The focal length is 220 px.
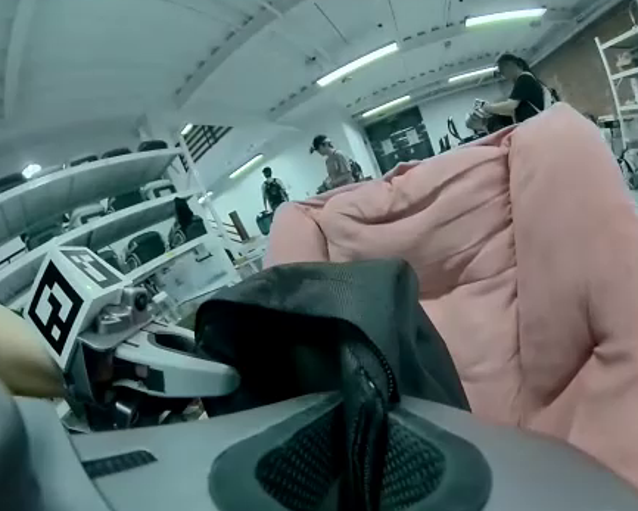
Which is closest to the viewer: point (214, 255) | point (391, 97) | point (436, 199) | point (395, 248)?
point (436, 199)

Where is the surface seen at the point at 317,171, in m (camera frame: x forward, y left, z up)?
(4.806, 0.058, 1.836)

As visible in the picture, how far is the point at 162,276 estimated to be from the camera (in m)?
1.901

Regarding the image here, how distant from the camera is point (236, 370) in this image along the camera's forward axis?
171mm

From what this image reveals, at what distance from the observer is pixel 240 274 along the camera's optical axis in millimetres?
2177

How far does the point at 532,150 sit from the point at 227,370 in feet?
1.455

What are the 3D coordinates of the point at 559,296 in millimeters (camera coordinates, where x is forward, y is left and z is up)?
(160, -265, -38)

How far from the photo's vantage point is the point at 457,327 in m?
0.303

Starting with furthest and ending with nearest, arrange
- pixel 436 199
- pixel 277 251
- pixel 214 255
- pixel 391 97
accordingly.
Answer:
pixel 391 97
pixel 214 255
pixel 277 251
pixel 436 199

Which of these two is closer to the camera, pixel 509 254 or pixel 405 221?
pixel 509 254

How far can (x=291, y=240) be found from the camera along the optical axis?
0.508 m

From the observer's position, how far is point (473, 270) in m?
0.295

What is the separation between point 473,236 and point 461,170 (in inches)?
4.24

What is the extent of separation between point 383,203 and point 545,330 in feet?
1.029

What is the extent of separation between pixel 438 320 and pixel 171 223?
2540 mm

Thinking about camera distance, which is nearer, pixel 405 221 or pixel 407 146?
pixel 405 221

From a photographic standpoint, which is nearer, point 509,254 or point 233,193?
point 509,254

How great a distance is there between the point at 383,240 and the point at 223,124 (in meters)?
3.994

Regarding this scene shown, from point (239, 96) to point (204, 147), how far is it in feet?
7.481

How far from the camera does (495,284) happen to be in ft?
0.889

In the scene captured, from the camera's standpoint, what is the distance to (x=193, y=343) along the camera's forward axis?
200mm

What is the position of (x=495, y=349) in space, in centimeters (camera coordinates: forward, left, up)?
(24.7, -25.9, -13.6)

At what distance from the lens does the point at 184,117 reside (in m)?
2.688
